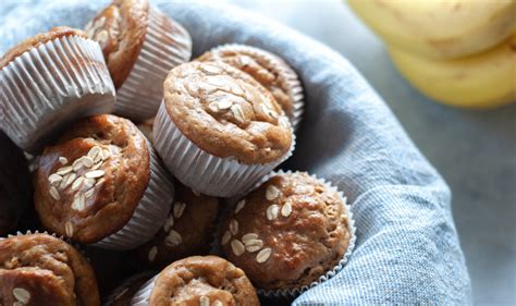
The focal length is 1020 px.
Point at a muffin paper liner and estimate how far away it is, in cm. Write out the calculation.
Pixel: (205, 162)
Edge pixels: (155, 142), (255, 182)
Size in pixels = √((255 - 155)² + (182 - 142)²) = 108 px
Actual size ≈ 5.2 cm
Distance from the camera = focal length · actual size / size in pixels = 1020 · 5.2 / 108 = 49.1 cm
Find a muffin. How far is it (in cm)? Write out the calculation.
Pixel: (102, 185)
Edge pixels: (43, 154), (166, 217)
Size in pixels = √((166 - 43)² + (217 - 154)²) = 138 px
Actual size ≈ 6.5 cm
Distance from the camera = focal length · actual size / size in pixels = 1020 · 6.5 / 138 = 48.0 cm
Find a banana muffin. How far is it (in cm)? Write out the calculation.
Pixel: (219, 129)
Edge pixels: (164, 84), (270, 170)
Size in pixels = √((270 - 164)² + (170 - 84)²) = 136 px
Actual size ≈ 6.5 cm
Distance from the camera = focal length · actual size / size in pixels = 1020 · 6.5 / 136 = 48.8 cm
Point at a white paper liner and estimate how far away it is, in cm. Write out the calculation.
Pixel: (326, 274)
Edge pixels: (257, 289), (349, 206)
Size in pixels = √((349 - 257)² + (289 - 206)²) = 124 px
Actual size ≈ 6.2 cm
Distance from the camera = focal length · actual size / size in pixels = 1020 · 6.2 / 124 = 51.0 cm
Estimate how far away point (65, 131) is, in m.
0.50
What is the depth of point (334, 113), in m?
0.55
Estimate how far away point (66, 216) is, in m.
0.47
